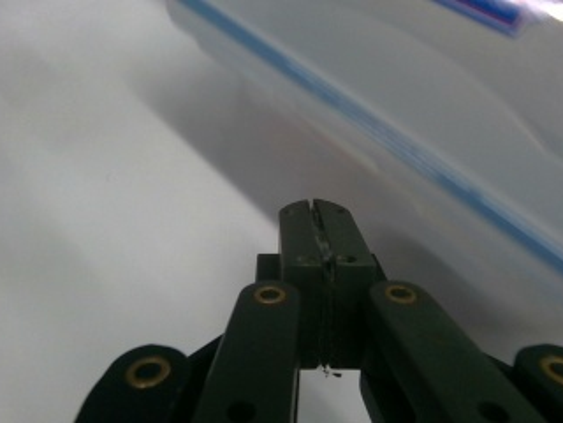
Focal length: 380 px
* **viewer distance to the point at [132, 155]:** 168 mm
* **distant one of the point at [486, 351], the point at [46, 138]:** the point at [46, 138]
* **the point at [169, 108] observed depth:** 178 mm
